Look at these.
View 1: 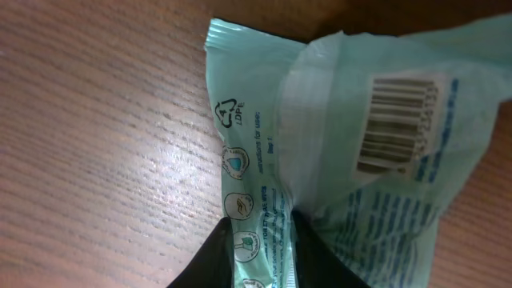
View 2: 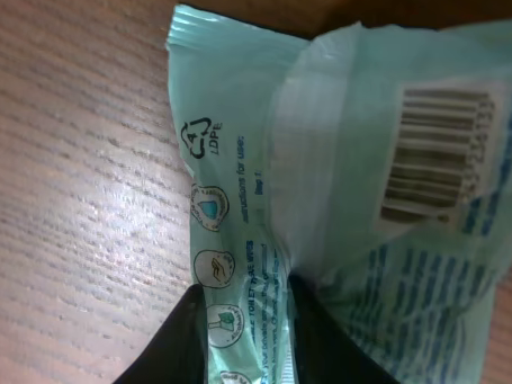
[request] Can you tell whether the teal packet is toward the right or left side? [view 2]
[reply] Right
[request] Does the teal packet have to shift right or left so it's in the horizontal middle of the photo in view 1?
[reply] Left
